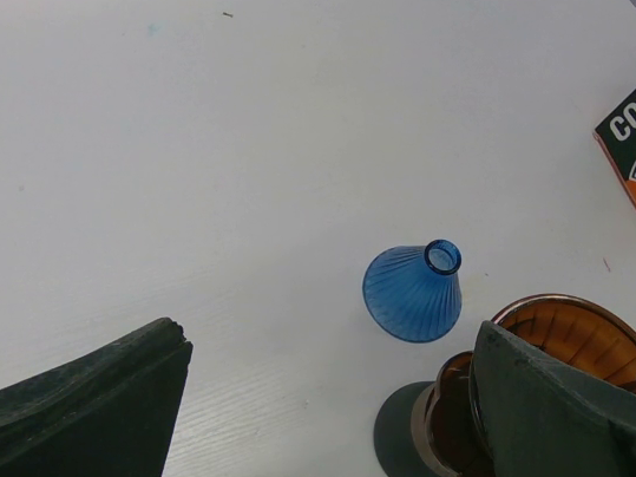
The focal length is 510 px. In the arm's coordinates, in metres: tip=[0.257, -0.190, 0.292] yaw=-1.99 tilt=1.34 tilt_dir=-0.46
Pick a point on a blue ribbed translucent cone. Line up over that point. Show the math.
Blue ribbed translucent cone: pixel (412, 294)
Going straight down, the gripper lands at: (272, 446)
Offset right in the image ≈ 0.105 m
Offset up in the image ≈ 0.119 m
Image right, in the arm's axes = (cos(yaw), sin(yaw)) = (cos(-1.99), sin(-1.99)) = (-0.407, -0.913)
Image up, in the arm's axes = (-sin(yaw), cos(yaw)) = (0.913, -0.407)
Move = offset right * image right + offset up * image up = 0.105 * (-0.407, -0.913) + 0.119 * (0.913, -0.407) = (0.066, -0.144) m
Goal = tip + move = (0.257, -0.190) + (0.066, -0.144) = (0.323, -0.334) m
Length of the move = sqrt(0.066^2 + (-0.144)^2) = 0.158 m
Lined up before moving (within 0.02 m)? 0.158 >= 0.02, so no
